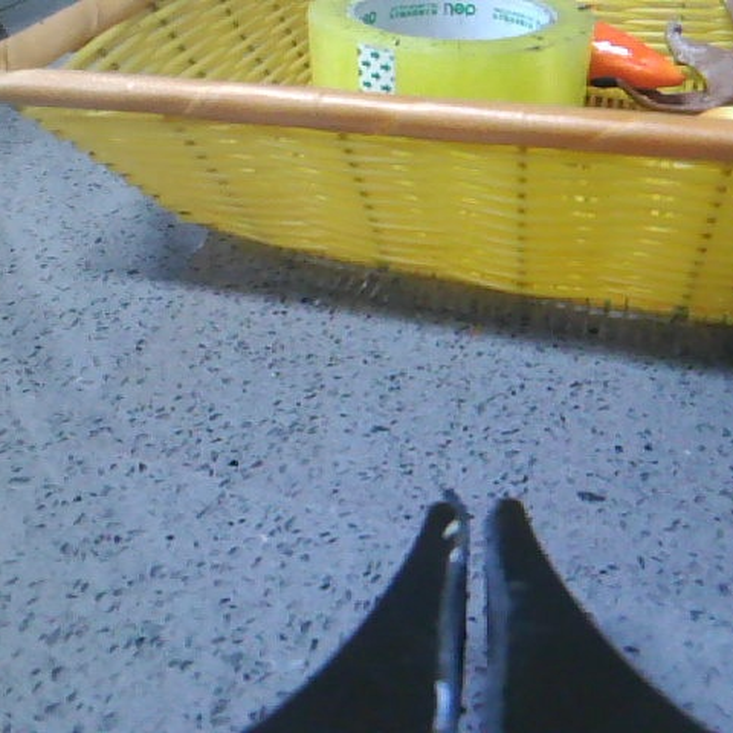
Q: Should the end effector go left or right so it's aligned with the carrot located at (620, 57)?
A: That's right.
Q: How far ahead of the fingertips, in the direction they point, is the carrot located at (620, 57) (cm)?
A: Close to 26.4 cm.
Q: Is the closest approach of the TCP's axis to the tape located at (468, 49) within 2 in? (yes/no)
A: No.
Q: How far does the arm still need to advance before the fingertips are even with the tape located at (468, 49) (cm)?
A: Approximately 17.3 cm.
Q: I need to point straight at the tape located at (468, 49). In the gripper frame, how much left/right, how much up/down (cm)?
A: Aligning the claw with the tape located at (468, 49) in the gripper frame takes 0.2 cm right and 7.7 cm up.
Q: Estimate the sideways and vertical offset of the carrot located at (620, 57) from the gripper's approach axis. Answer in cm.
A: Move the gripper 7.2 cm right and 7.6 cm up.
